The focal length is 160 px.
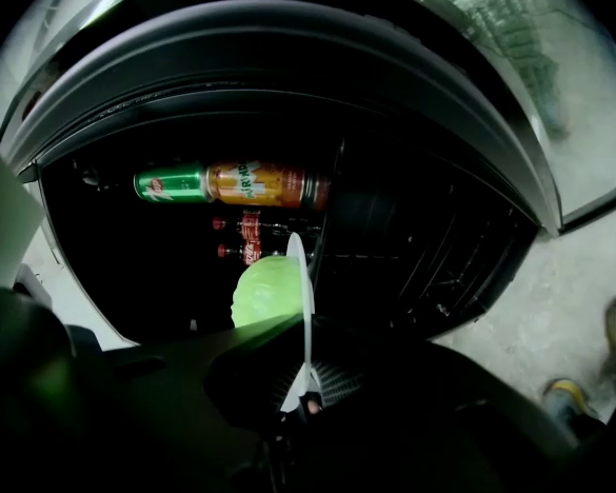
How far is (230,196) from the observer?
0.549 ft

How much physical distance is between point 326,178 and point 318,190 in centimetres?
1.7

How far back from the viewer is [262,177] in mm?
159

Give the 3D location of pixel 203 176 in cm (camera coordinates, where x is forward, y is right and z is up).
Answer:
(15.1, -11.8, 7.8)

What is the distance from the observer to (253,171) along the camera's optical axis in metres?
0.155

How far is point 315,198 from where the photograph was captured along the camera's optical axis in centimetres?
17.7

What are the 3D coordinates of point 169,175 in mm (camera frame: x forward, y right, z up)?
(141, -163, 81)

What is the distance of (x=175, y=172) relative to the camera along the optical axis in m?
0.143

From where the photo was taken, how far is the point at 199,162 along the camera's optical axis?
0.148 metres

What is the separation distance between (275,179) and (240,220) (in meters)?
0.150

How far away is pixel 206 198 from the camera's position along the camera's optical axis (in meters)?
0.166

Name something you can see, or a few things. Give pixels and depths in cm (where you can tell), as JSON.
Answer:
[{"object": "plate", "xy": [305, 310]}, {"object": "orange bottle", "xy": [261, 183], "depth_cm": 16.2}]

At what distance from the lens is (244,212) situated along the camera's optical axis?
0.276 m

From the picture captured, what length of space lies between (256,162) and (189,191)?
8.7cm
